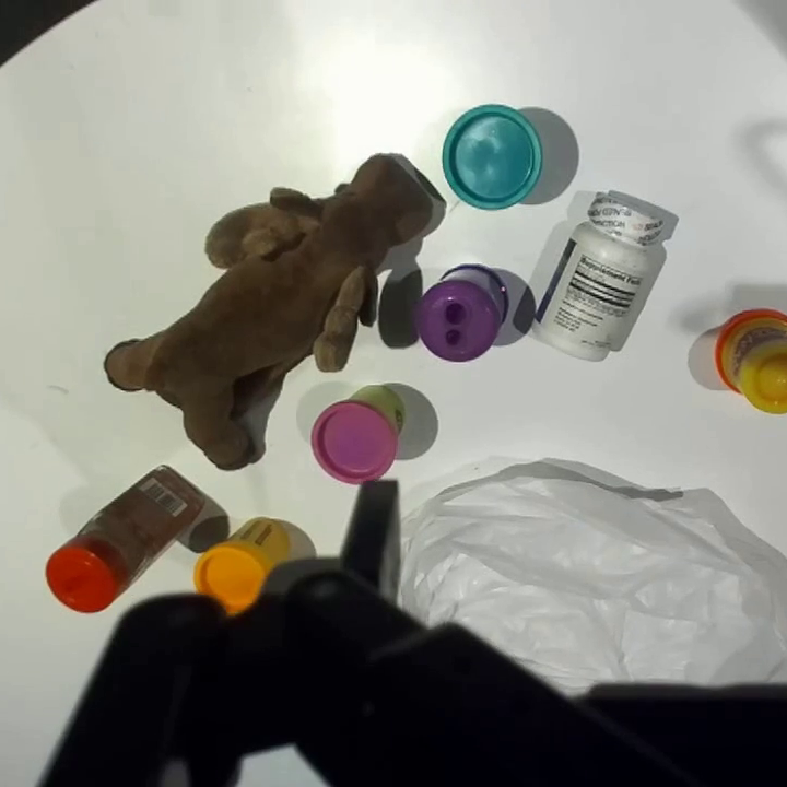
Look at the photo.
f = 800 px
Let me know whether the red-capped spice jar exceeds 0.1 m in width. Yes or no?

no

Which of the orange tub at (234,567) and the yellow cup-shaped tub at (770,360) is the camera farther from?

the orange tub

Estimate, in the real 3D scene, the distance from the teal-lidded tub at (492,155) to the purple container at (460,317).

about 0.084 m

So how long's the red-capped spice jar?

about 0.111 m

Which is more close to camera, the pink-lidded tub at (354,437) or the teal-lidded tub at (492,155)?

the teal-lidded tub

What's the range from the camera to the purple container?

about 0.425 m

